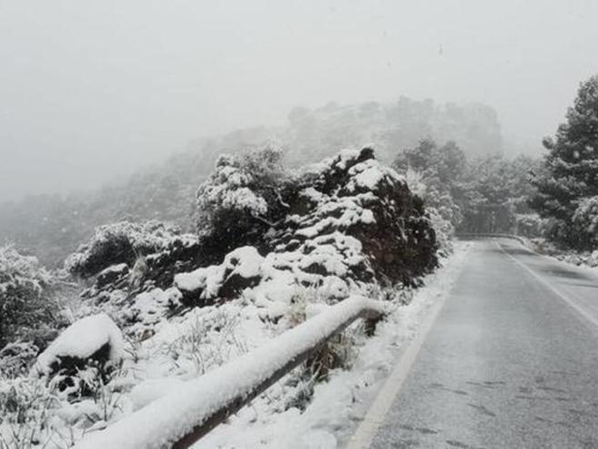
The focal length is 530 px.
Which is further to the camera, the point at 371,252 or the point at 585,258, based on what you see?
the point at 585,258

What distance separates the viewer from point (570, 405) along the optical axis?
4580 millimetres

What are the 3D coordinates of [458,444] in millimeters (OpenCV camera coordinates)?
(1105, 1518, 3717)

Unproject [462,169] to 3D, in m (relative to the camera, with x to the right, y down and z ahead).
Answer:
(24.50, -8.30, 80.63)

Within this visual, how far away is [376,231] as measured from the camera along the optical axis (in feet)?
42.6

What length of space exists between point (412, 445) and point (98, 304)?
1392 centimetres

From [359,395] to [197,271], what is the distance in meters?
7.09

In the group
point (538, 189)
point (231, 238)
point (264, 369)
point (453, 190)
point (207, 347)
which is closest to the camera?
point (264, 369)

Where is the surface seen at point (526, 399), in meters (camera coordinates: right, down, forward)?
(1.99, 1.53, 4.72)

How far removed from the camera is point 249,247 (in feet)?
36.1

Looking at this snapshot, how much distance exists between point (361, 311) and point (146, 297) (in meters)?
7.42

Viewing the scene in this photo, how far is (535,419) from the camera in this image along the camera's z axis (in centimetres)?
422

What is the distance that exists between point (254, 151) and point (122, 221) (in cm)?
1204

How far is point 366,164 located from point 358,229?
280 centimetres

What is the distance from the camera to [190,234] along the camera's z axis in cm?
1534

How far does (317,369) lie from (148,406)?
2869 mm

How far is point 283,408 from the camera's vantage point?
173 inches

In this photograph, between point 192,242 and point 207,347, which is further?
point 192,242

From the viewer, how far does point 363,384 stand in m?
5.14

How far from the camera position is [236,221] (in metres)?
13.9

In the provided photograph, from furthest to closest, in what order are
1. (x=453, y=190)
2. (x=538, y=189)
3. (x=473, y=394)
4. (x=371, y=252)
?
(x=453, y=190), (x=538, y=189), (x=371, y=252), (x=473, y=394)

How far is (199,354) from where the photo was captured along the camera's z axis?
550 cm
